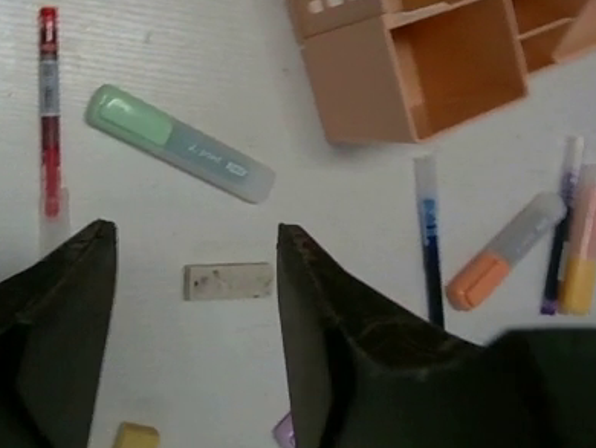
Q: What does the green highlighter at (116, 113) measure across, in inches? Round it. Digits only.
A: 1
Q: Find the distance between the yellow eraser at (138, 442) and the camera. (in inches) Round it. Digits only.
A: 14
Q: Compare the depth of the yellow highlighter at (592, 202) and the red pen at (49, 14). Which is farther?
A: yellow highlighter
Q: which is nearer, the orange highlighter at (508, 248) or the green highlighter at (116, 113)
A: green highlighter
